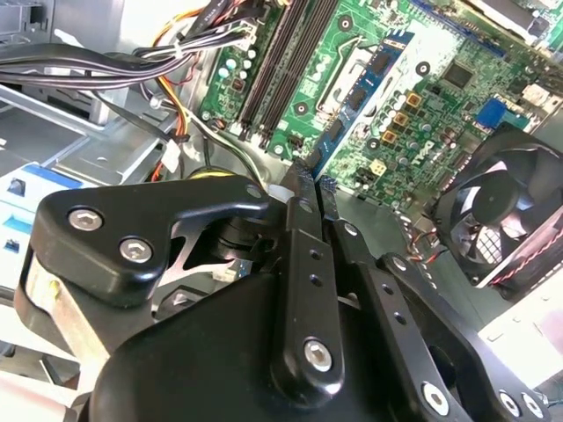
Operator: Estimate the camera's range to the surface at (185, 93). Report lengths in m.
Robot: 0.305m
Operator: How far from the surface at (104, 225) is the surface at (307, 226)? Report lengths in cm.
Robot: 5.9cm
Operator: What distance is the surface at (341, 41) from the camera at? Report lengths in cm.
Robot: 27.7cm
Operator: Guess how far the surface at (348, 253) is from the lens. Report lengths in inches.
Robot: 4.3in
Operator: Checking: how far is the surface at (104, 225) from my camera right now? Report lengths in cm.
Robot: 7.5cm
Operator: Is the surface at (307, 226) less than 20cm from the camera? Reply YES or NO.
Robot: YES
